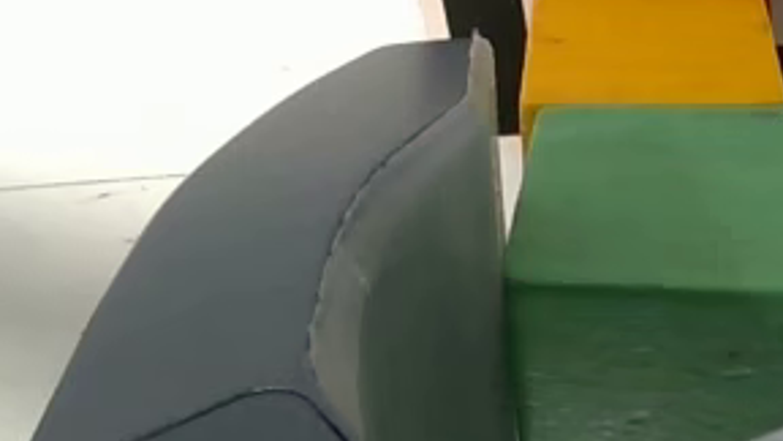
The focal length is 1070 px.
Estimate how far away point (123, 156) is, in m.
0.278
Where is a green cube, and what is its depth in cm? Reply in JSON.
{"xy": [672, 281], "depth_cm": 11.8}
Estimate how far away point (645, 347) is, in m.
0.122
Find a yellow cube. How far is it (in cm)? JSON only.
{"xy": [613, 44], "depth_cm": 17.4}
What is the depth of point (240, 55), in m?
0.255
